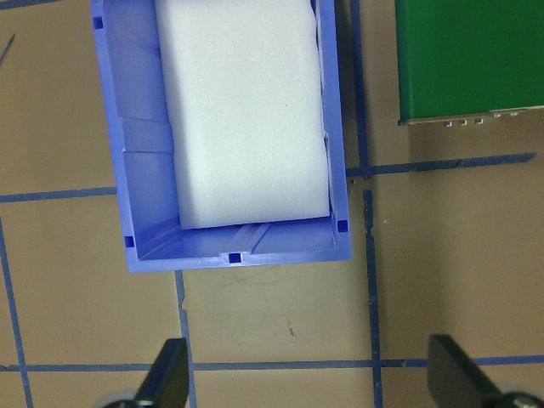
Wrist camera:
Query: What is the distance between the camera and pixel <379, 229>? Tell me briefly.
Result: The depth is 18.2 inches.
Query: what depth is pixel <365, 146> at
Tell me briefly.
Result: 17.7 inches.
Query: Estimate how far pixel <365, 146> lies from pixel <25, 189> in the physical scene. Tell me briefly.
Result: Estimated: 17.3 inches.
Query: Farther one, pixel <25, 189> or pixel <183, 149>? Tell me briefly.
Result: Pixel <25, 189> is farther.
